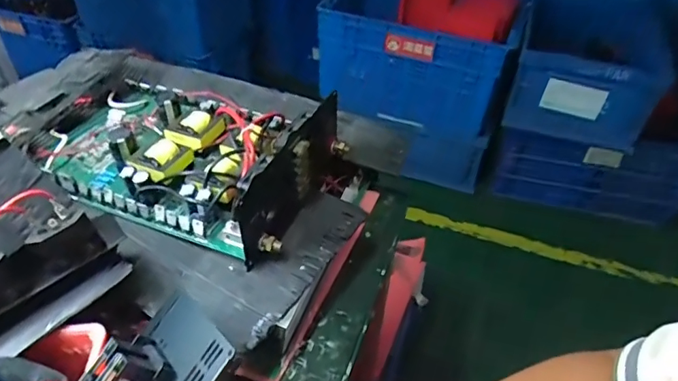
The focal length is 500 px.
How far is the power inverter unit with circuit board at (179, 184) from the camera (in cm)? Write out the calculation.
Endpoints: (43, 163), (348, 181)
Physical size ≈ 31.0 cm
Size in pixels = √((348 - 43)² + (181 - 163)²) = 306 px
Distance = focal length · physical size / size in pixels = 500 · 31.0 / 306 = 50.7 cm
